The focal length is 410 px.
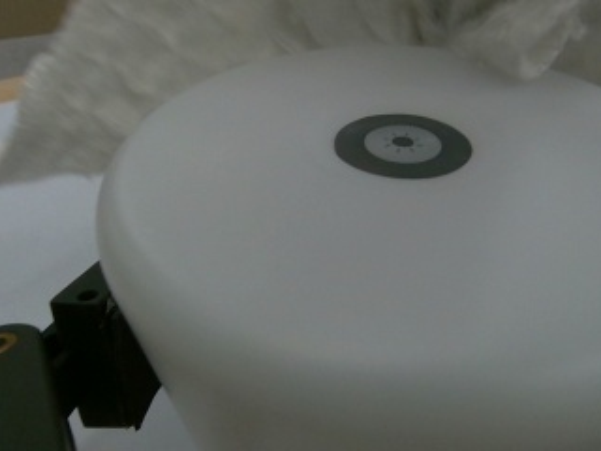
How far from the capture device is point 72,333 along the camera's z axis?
0.08 meters

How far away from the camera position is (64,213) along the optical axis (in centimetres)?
26.7

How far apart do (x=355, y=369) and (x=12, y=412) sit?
4.9cm

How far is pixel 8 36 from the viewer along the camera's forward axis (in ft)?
4.57

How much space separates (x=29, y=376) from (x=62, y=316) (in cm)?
1.5

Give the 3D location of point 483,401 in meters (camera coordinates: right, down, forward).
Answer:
(0.023, 0.022, 0.049)

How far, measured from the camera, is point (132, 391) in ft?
0.28

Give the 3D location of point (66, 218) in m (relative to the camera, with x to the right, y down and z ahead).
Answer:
(-0.144, -0.004, 0.263)

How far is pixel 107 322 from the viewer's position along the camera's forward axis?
8.1cm

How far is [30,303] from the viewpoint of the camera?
0.703 ft

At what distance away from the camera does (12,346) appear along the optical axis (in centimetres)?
7.5

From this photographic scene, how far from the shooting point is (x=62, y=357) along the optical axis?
0.261ft
